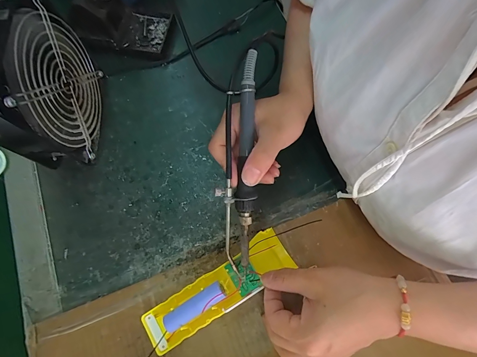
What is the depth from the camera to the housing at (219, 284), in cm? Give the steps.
Opposite edges: (148, 335), (283, 246)
True size parallel to the image plane ≈ 16.1 cm
Size in pixels = √((283 − 148)² + (335 − 246)²) = 162 px
Focal length ≈ 280 px
Distance from the camera = focal length × true size / size in pixels = 280 × 16.1 / 162 = 27.8 cm
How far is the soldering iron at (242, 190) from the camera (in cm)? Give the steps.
Opposite edges: (246, 54), (246, 269)
True size parallel to the image plane ≈ 19.9 cm
Size in pixels = 269 − 54 = 215 px
Distance from the camera = focal length × true size / size in pixels = 280 × 19.9 / 215 = 25.9 cm
